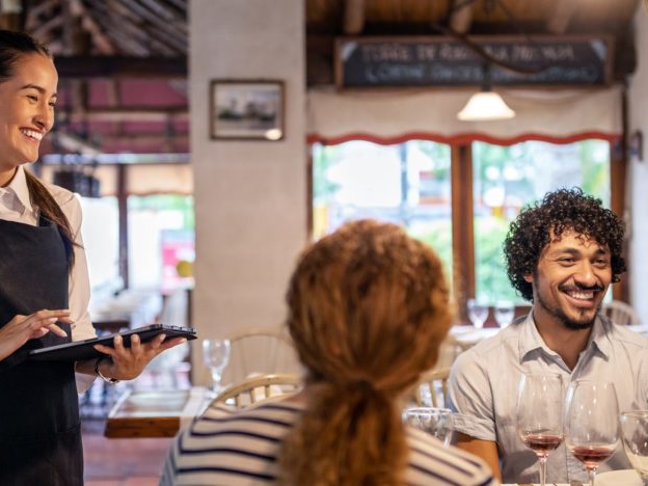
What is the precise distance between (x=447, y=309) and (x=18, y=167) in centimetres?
128

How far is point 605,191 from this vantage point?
6585 mm

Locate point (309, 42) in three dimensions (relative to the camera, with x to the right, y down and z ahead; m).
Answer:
(-0.09, -1.32, 6.42)

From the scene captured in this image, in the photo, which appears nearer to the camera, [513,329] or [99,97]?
[513,329]

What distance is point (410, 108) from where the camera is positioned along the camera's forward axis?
644cm

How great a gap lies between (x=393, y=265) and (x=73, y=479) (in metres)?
1.21

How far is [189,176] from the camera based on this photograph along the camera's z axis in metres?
13.8

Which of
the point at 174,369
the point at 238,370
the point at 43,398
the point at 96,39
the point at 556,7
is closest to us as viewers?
the point at 43,398

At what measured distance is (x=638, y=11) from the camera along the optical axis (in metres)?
6.21

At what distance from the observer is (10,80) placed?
6.54ft

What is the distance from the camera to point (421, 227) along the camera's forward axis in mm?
6879

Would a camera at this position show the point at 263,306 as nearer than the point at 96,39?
Yes

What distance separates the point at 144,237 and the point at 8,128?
12.7 m

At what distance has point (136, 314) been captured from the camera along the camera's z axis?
892cm

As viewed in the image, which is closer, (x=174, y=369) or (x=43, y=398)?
(x=43, y=398)

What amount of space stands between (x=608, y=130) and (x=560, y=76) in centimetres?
48

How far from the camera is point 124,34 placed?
1226 cm

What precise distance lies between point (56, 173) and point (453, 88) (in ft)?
15.8

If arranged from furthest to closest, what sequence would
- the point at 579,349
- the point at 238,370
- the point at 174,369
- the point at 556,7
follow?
1. the point at 174,369
2. the point at 556,7
3. the point at 238,370
4. the point at 579,349

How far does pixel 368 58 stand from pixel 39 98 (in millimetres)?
4522

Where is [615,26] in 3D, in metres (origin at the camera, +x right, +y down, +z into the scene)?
(1.95, -1.45, 6.46)

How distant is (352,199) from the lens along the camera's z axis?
6.82m

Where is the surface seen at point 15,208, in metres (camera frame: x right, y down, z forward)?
(-0.65, -0.07, 2.07)
